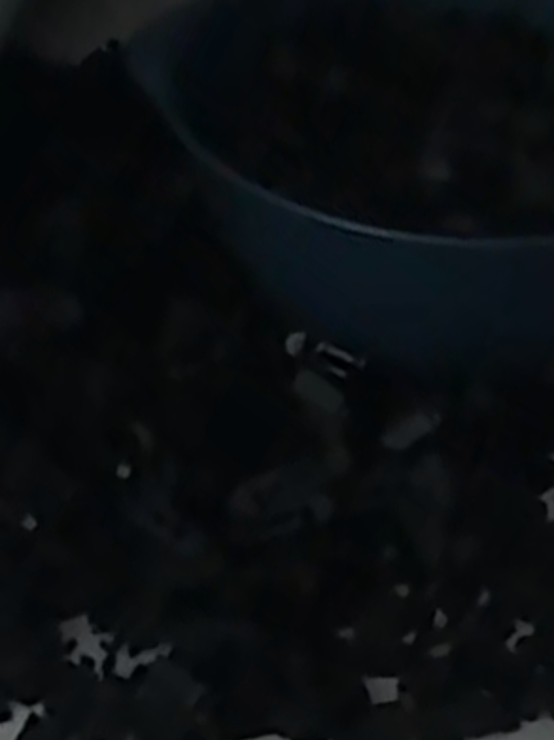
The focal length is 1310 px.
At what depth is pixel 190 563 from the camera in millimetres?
416

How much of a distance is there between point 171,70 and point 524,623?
24.2 centimetres

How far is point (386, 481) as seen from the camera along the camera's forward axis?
43.5 cm

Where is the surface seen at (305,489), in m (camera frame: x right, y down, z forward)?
(0.010, 0.040, 0.435)

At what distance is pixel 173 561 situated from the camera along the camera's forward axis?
418 millimetres

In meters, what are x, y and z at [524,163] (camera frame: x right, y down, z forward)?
(0.102, -0.084, 0.540)

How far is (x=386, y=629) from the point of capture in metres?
0.416

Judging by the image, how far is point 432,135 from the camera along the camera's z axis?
0.550 metres

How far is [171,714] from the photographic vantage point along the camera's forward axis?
391 mm

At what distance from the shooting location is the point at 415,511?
1.414 feet

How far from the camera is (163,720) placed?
0.391m

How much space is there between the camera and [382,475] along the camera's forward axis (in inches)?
17.15

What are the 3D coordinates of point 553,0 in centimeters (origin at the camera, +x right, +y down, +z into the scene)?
(12.1, -16.0, 57.8)
